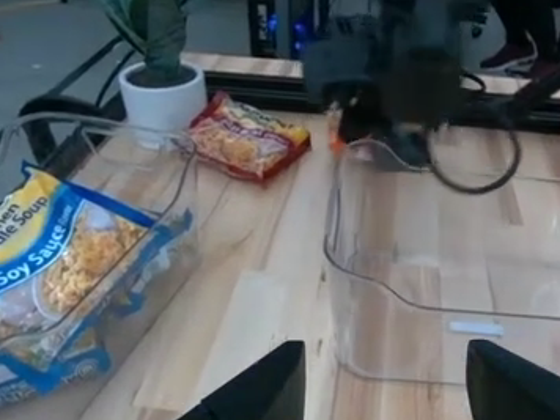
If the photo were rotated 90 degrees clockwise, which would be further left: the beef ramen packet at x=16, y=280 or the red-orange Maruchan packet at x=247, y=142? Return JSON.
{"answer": "the beef ramen packet"}
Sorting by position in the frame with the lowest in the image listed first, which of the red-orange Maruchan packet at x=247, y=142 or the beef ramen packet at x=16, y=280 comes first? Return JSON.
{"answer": "the beef ramen packet"}
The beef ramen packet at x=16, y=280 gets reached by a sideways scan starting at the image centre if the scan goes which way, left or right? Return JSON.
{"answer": "left"}
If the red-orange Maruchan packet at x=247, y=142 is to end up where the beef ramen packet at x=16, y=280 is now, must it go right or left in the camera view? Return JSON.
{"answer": "left"}
